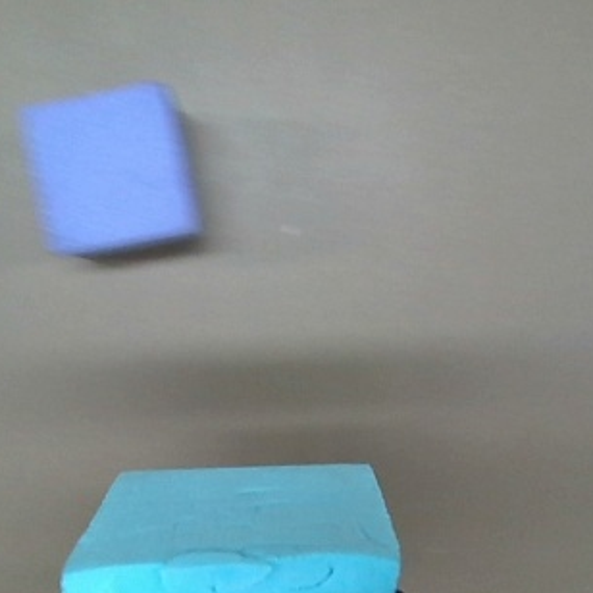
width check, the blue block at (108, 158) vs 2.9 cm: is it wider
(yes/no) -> Yes.
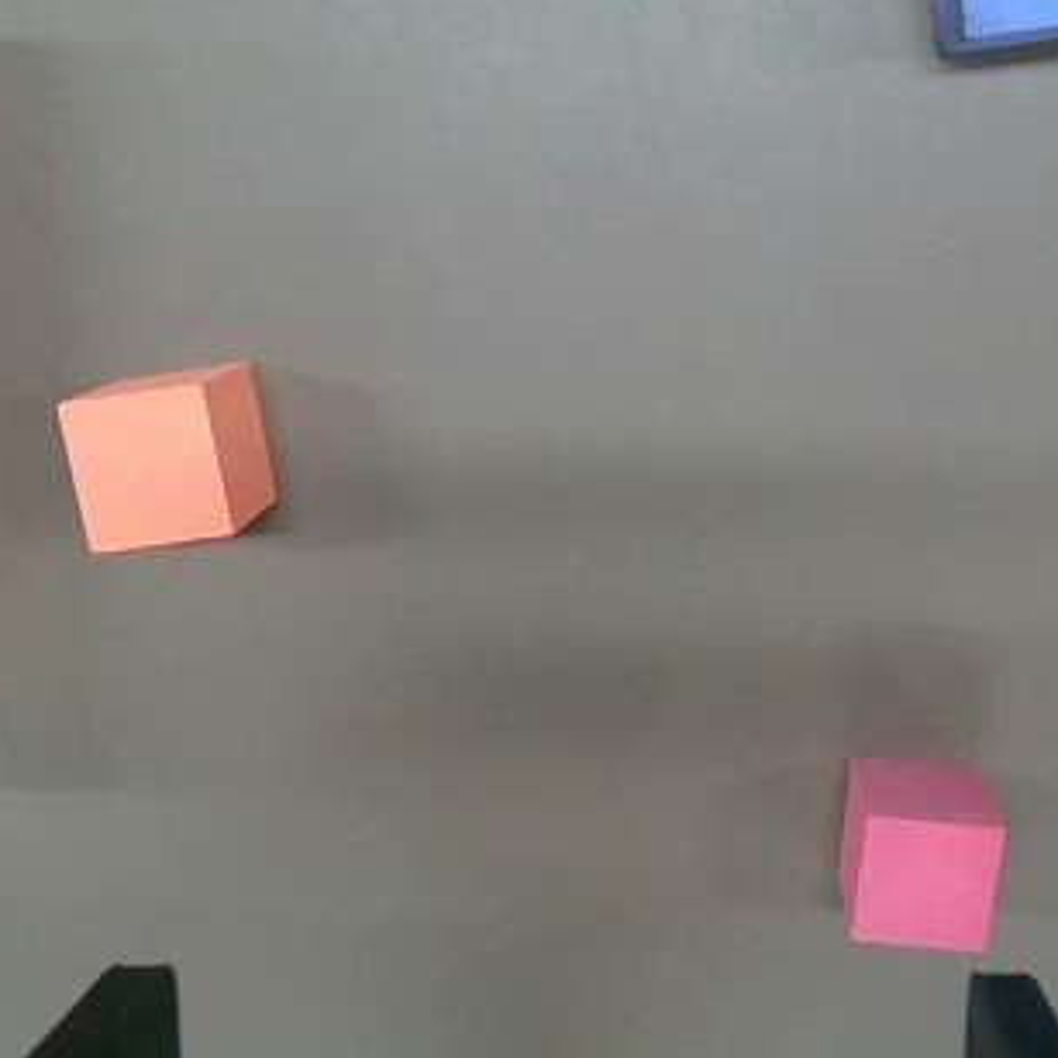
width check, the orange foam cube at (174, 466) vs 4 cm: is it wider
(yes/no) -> Yes.
